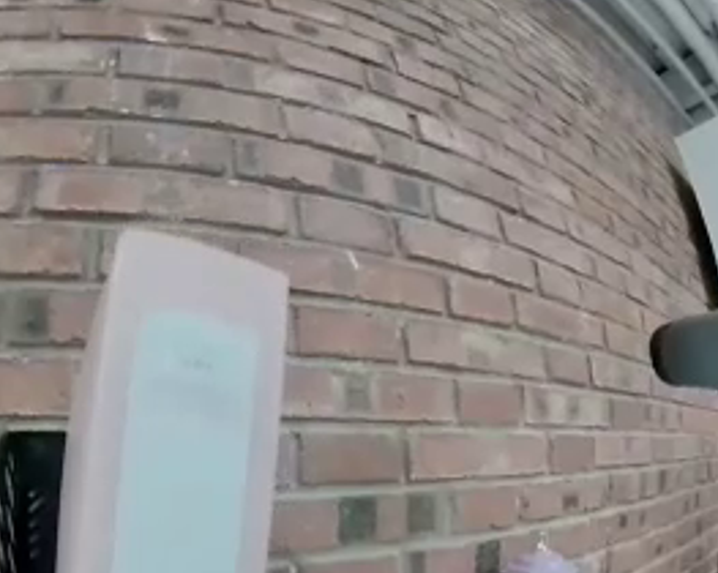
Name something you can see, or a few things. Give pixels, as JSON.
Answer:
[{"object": "holder", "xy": [20, 530]}]

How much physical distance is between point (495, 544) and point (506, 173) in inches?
20.30

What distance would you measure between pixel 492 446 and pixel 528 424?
76 mm

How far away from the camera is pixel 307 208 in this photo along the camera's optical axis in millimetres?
438

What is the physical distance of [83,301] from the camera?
285 millimetres

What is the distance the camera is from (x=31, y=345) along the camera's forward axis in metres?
0.249

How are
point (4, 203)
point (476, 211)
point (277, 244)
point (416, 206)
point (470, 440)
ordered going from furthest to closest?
point (476, 211)
point (416, 206)
point (470, 440)
point (277, 244)
point (4, 203)

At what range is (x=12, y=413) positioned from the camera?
0.726 ft

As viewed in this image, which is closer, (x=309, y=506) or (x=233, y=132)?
(x=309, y=506)

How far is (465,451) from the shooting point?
445 millimetres

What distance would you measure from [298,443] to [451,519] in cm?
20.0

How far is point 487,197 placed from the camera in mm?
623

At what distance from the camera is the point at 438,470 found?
0.415 metres

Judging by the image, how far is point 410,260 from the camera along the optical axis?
0.492 m

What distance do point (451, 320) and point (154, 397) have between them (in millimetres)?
455

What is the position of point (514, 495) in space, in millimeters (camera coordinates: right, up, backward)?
(201, -231, -471)

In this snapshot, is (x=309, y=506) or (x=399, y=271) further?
(x=399, y=271)

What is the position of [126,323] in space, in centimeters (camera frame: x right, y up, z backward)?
(-4.1, -0.5, -6.7)
